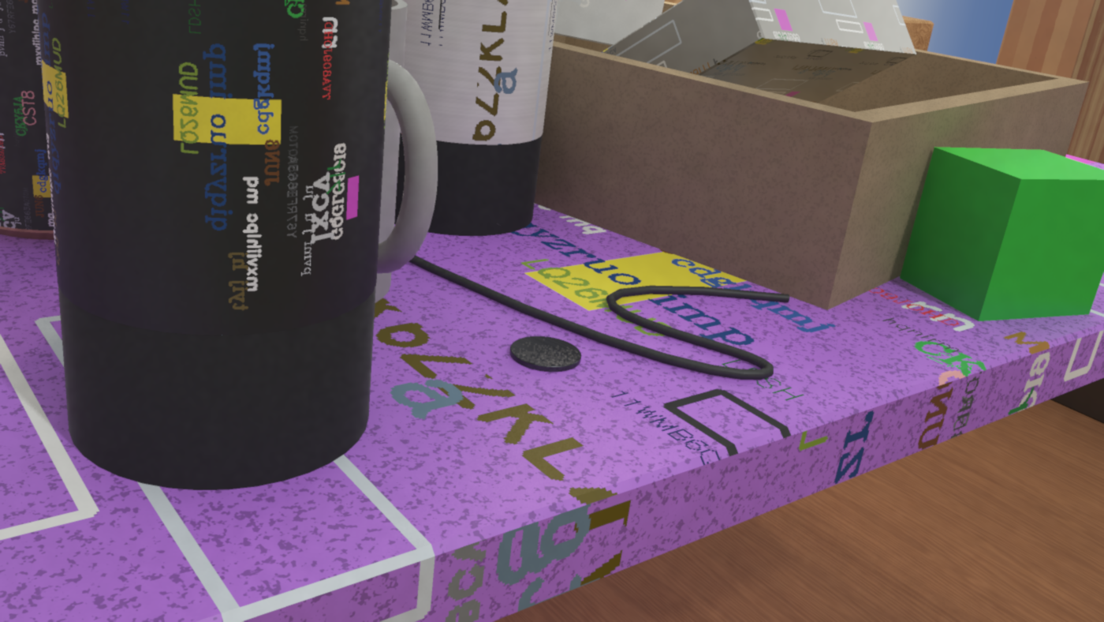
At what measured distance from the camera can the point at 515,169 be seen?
430 millimetres

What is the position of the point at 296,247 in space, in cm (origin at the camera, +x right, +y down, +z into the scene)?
(-5.6, -1.4, 22.2)

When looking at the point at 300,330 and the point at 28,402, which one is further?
the point at 28,402

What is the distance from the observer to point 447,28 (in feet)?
1.301

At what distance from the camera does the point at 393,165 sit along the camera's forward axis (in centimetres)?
34.1

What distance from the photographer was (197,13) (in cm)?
19.5

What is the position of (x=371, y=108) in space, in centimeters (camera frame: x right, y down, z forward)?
(-4.1, -4.6, 23.0)

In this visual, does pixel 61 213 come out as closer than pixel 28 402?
Yes

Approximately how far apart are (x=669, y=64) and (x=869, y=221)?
13.3 centimetres

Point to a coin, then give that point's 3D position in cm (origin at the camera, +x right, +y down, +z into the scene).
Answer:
(545, 354), at (-0.2, 1.4, 32.4)

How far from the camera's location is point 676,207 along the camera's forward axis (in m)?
0.434

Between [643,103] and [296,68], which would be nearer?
[296,68]

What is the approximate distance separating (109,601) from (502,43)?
0.271m

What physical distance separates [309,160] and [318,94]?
14mm

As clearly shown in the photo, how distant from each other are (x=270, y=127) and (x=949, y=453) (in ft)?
5.410

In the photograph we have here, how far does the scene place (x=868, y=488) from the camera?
1532mm

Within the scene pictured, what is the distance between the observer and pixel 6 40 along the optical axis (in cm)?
33.8

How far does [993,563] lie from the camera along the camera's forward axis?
1381 mm
